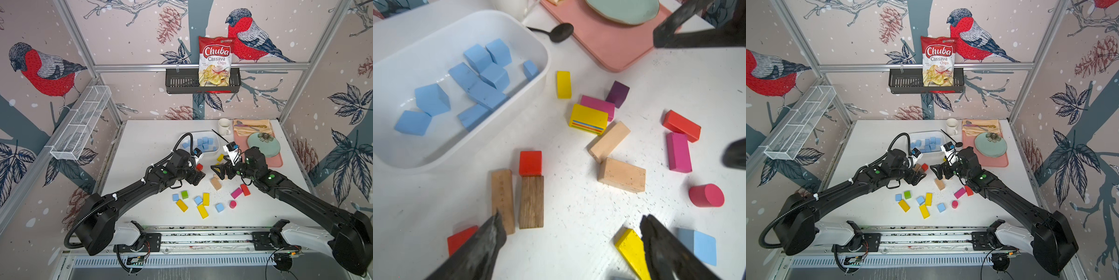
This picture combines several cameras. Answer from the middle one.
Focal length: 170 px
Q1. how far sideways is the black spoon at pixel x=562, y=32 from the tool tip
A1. left 0.018 metres

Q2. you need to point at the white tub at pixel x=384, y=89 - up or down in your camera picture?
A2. up

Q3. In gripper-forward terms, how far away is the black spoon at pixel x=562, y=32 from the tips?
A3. approx. 0.328 metres

